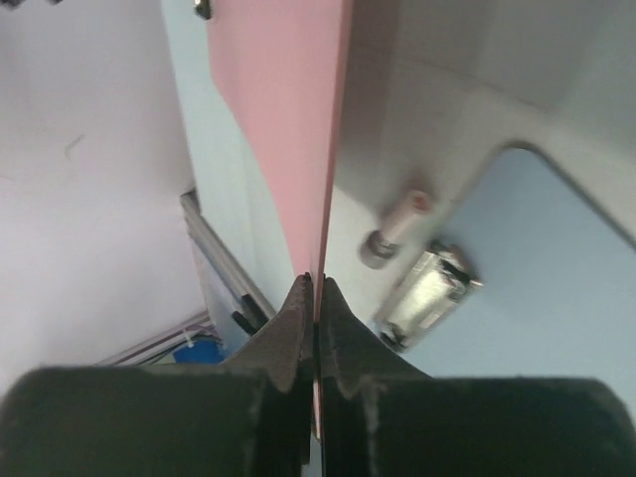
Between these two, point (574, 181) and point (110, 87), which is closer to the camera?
point (574, 181)

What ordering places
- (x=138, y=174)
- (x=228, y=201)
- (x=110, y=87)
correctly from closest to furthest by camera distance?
1. (x=228, y=201)
2. (x=110, y=87)
3. (x=138, y=174)

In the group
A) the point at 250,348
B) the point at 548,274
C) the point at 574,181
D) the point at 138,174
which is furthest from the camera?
the point at 138,174

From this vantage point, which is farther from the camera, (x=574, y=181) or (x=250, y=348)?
(x=574, y=181)

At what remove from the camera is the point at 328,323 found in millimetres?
101

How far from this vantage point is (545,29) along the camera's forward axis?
0.128m

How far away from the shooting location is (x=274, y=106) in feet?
0.809

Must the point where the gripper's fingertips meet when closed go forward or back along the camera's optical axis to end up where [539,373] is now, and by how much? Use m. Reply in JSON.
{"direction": "forward", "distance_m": 0.029}

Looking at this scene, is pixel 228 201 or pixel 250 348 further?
pixel 228 201

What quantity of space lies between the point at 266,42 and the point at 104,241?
48.9 cm

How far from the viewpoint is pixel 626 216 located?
0.127 metres

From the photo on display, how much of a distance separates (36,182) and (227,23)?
37.0cm

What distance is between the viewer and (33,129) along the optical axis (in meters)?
0.483

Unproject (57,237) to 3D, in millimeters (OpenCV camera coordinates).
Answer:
(-349, -2, 572)

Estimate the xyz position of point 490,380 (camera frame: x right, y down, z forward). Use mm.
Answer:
(14, 11, 33)

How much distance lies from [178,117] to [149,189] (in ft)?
0.369

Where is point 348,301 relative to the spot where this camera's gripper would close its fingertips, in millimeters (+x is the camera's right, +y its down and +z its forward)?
(22, 28, 156)

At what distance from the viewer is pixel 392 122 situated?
19.9cm

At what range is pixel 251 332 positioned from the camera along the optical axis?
1.599ft

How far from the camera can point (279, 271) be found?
407mm

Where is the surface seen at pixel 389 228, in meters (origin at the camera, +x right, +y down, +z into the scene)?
(0.035, -0.005, 0.212)

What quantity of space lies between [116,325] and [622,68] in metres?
0.763

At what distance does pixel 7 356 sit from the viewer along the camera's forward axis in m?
0.630

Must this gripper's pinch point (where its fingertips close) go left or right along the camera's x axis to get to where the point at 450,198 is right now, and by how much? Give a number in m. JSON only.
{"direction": "right", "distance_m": 0.058}

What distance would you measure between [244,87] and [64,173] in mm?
357

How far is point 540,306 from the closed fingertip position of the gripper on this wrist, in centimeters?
8.9

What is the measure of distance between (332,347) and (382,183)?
0.484 ft
